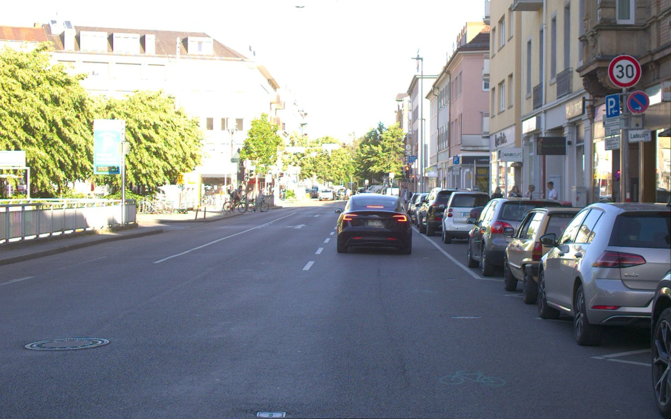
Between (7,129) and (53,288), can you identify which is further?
(7,129)

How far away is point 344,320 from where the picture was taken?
13520 mm

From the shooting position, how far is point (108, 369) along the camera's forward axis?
9881 millimetres

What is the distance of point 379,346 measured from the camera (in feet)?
37.4

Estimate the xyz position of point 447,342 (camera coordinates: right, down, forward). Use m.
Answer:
(1.12, 1.35, 11.79)

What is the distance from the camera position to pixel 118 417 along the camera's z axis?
25.6ft

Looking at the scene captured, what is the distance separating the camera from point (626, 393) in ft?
30.0

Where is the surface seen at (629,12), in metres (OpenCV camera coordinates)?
(7.02, -4.54, 28.38)

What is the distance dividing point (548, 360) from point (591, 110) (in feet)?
88.8

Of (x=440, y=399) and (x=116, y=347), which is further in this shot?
(x=116, y=347)

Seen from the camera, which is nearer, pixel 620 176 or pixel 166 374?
pixel 166 374

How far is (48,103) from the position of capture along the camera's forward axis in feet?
175

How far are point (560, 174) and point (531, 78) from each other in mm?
10411

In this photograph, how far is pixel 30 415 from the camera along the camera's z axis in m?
7.83

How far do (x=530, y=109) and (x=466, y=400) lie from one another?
4576 centimetres

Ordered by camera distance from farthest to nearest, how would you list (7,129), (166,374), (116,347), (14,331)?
(7,129), (14,331), (116,347), (166,374)

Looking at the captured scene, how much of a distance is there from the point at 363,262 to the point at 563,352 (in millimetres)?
13143

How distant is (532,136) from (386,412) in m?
46.2

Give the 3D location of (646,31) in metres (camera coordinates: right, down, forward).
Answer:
(7.36, -4.05, 28.17)

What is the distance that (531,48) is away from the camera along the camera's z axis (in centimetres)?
5330

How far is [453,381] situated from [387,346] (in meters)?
1.84

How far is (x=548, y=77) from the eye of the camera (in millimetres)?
46696

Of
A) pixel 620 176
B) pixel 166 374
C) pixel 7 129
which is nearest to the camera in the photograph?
pixel 166 374
